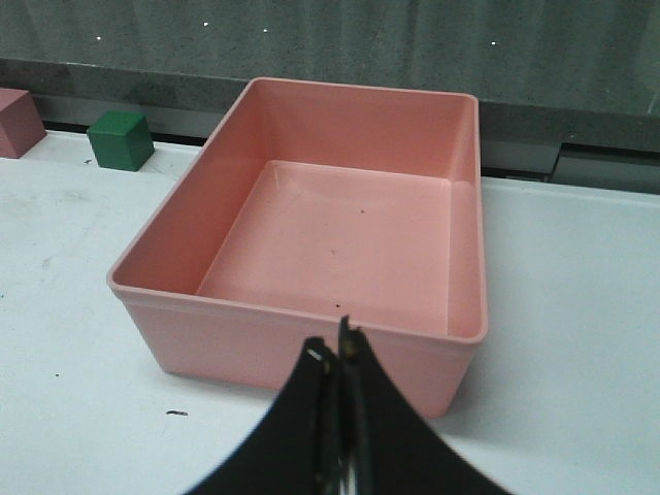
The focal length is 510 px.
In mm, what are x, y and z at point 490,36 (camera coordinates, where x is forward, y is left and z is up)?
(648, -207, 252)

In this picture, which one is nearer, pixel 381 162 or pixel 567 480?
pixel 567 480

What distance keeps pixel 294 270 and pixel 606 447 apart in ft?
0.901

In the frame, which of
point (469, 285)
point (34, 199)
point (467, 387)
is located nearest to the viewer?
point (469, 285)

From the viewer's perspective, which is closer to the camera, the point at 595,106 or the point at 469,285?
the point at 469,285

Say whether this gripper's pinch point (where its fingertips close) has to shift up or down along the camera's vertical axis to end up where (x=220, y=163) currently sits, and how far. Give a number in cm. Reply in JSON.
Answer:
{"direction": "up", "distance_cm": 9.9}

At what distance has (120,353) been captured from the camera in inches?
15.98

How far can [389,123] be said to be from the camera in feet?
1.784

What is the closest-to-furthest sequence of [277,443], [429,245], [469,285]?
1. [277,443]
2. [469,285]
3. [429,245]

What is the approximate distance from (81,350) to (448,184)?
0.394 m

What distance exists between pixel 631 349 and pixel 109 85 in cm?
60.4

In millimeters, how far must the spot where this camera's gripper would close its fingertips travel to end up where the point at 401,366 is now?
214

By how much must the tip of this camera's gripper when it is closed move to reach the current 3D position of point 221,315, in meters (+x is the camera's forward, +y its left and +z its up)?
(0.204, 0.069, -0.018)

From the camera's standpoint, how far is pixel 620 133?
0.518m

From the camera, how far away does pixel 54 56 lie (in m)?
0.596

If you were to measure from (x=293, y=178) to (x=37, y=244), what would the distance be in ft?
0.872

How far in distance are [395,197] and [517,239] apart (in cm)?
13.1

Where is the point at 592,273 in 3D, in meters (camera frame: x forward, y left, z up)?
(0.468, -0.243, -0.035)

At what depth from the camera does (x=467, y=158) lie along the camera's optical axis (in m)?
0.478

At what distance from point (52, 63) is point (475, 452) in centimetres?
61.2

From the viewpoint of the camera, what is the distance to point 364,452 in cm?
7.1

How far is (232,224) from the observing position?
1.681 ft

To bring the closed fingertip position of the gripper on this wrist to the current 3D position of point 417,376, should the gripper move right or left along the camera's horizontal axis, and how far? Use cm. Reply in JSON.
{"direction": "right", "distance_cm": 5.5}

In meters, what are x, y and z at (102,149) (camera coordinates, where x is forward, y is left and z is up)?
(0.581, 0.254, 0.098)

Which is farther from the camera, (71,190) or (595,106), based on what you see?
(71,190)

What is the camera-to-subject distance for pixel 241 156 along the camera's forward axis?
52.1 cm

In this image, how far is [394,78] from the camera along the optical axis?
1.840 feet
